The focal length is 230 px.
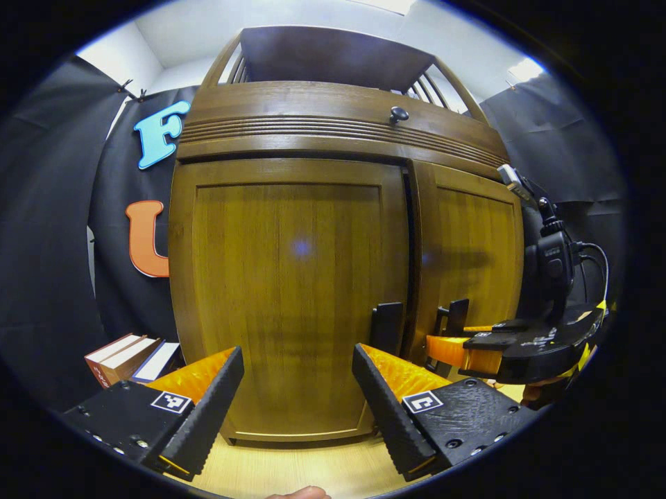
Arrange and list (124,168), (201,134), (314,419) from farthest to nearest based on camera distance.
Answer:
(124,168), (314,419), (201,134)

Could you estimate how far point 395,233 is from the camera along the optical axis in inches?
9.30

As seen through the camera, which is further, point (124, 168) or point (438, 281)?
point (124, 168)

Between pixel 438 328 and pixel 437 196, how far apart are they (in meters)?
0.18

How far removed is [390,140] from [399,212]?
0.10 m

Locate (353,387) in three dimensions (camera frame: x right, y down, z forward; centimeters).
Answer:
(3.4, 20.5, 23.8)

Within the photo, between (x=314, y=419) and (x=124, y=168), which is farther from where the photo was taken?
(x=124, y=168)

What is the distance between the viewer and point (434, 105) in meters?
0.26

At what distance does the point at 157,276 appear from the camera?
1.769ft

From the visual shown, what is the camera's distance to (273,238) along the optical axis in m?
0.21

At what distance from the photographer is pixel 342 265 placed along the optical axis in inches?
8.82

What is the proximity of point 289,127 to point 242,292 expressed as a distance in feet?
0.67

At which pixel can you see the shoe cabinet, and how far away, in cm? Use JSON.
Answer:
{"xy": [342, 118], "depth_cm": 22.0}

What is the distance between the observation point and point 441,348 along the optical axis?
0.21 metres

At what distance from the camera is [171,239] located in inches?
6.86

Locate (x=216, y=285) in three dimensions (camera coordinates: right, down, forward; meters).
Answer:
(-0.113, 0.041, 0.193)

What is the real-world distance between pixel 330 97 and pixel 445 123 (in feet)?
0.60

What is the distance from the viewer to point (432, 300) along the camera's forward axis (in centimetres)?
24.0
